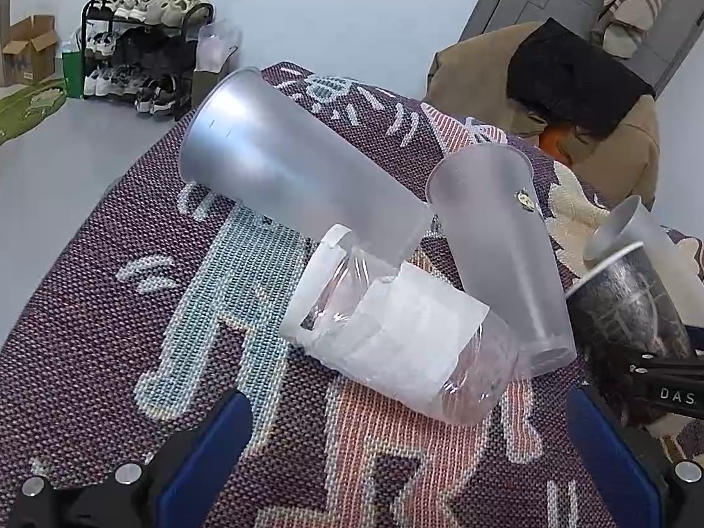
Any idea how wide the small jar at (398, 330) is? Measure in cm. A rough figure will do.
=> 6
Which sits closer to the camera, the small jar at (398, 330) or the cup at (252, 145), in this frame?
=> small jar
